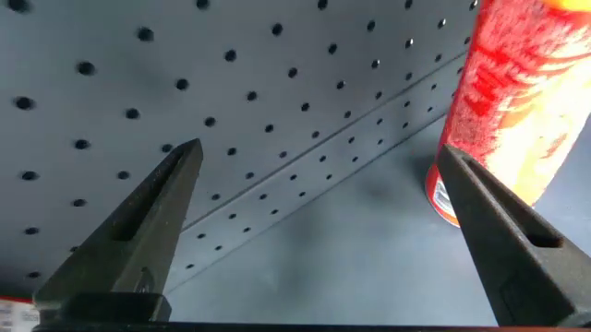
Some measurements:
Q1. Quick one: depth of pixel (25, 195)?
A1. 13.0 centimetres

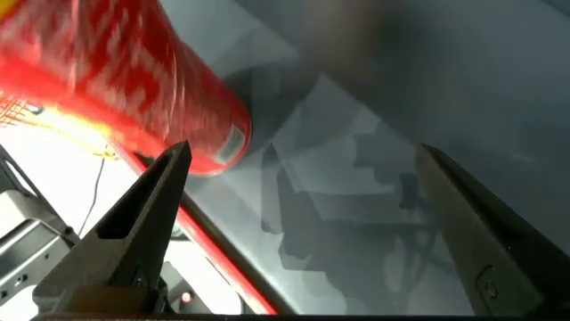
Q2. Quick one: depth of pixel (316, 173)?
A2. 22.1 centimetres

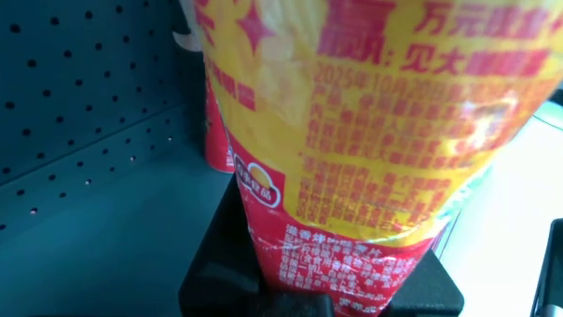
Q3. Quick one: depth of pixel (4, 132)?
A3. 22.4 centimetres

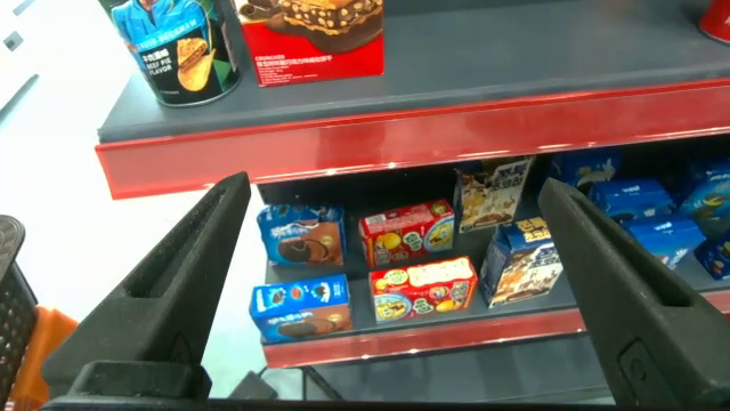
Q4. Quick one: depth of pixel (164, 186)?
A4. 26.9 centimetres

